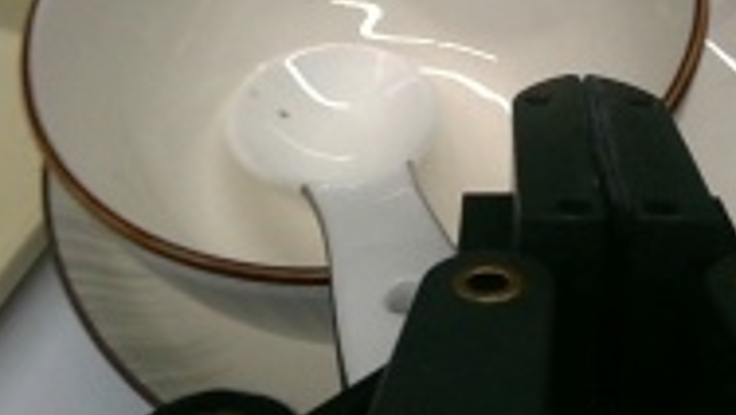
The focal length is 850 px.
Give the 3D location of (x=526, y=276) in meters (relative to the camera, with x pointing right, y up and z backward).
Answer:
(0.014, -0.006, -0.074)

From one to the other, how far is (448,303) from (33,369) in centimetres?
14.9

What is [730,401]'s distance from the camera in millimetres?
66

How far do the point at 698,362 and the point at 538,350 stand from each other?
0.73 inches

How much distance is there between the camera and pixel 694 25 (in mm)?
131

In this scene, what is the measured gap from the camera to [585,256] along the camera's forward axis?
80 millimetres

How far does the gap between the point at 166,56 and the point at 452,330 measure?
121 mm

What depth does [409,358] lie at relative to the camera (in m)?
0.066

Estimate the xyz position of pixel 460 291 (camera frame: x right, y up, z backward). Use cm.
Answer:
(0.8, -0.7, -7.3)

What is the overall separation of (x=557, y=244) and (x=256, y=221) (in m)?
0.102

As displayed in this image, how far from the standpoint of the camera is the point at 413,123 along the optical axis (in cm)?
18.3

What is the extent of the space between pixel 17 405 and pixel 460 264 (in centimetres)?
14.5

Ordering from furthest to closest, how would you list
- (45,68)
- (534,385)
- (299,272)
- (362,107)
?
(362,107) → (45,68) → (299,272) → (534,385)

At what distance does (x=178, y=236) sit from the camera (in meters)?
0.164

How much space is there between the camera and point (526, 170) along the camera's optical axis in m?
0.089

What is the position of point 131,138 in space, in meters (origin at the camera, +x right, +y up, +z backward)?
(-0.042, 0.013, -0.162)

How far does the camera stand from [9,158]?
0.226m

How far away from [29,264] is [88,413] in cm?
3.8

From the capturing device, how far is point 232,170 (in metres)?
0.179

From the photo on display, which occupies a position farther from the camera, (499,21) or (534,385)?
(499,21)

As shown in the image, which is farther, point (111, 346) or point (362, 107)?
point (362, 107)

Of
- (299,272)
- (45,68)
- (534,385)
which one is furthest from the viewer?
(45,68)
